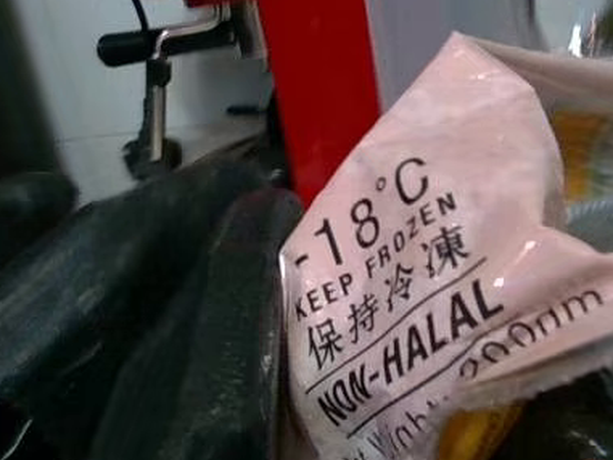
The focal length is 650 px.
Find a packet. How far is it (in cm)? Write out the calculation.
Position in the image: (444, 303)
Endpoints: (311, 208), (502, 434)
Span in the image = sqrt((502 - 311)^2 + (434 - 208)^2) = 296 px
Physical span: about 2.9 cm
Depth = focal length * physical span / span in the image = 650 * 2.9 / 296 = 6.4 cm
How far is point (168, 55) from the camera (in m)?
0.453
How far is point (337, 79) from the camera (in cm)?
37.3
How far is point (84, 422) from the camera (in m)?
0.065
